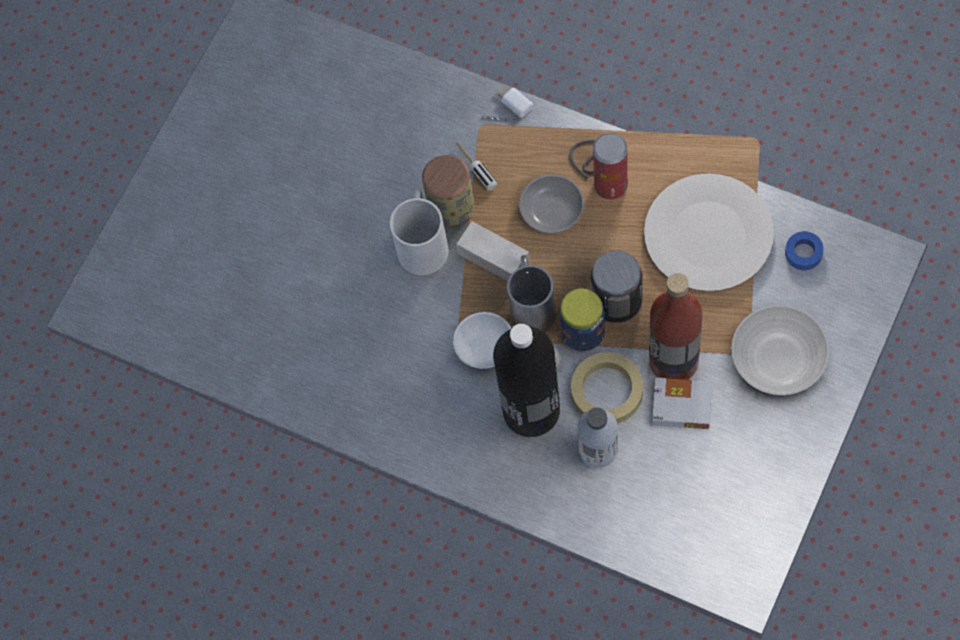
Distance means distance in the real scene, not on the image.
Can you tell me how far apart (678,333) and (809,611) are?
1098 millimetres

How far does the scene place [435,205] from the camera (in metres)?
3.163

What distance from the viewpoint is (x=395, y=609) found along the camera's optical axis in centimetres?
392.5

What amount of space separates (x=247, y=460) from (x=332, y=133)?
37.12 inches

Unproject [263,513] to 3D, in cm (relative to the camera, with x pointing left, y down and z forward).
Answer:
(42.1, 37.7, 401.6)

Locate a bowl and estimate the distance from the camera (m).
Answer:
(780, 349), 3.149 m

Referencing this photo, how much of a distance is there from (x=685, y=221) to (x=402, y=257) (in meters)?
0.448

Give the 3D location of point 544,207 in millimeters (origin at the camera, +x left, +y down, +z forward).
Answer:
(-102, -178, 3267)

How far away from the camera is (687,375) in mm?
3126

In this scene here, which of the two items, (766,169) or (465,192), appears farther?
(766,169)

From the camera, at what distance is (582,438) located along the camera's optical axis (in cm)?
301.3

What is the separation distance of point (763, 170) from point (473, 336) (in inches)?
48.52

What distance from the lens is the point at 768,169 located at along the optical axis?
13.851 feet

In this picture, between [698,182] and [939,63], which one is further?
[939,63]

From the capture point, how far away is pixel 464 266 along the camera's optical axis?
3.242 meters

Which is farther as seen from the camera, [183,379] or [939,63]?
[939,63]

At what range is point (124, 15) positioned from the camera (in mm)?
4467

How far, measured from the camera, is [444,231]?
318.8 centimetres
